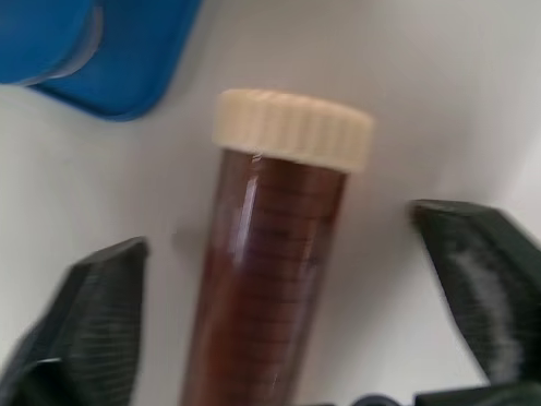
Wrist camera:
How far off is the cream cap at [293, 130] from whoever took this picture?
~81 millimetres.
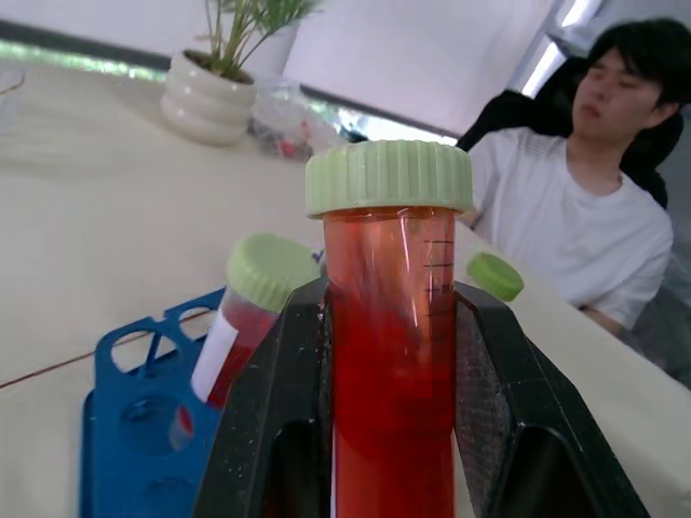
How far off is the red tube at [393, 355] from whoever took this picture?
~83 millimetres.
